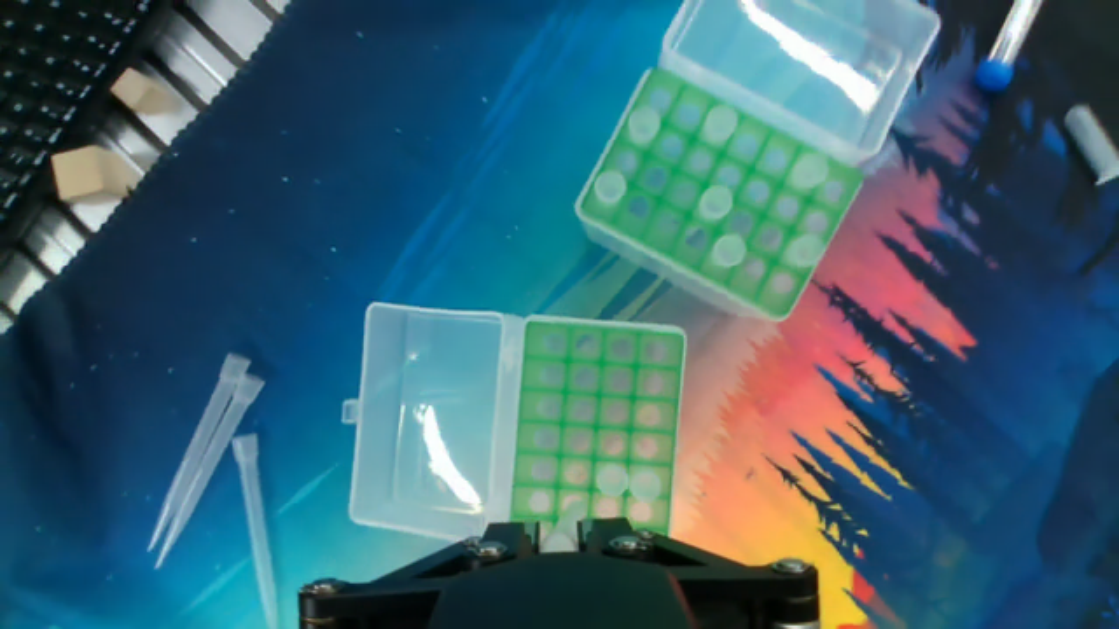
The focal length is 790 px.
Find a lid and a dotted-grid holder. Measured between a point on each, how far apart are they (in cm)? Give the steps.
Lid: pixel (432, 411), depth ≈ 54.7 cm
Dotted-grid holder: pixel (724, 198), depth ≈ 39.7 cm
Offset in the image plane ≈ 21.2 cm
Depth offset = 54.7 − 39.7 = 15.0 cm
Distance = √(offset in the image plane² + depth offset²) = √(21.2² + 15.0²) = 26.0 cm
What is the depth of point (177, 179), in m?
0.550
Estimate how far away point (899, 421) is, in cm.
54.2
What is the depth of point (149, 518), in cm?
55.3
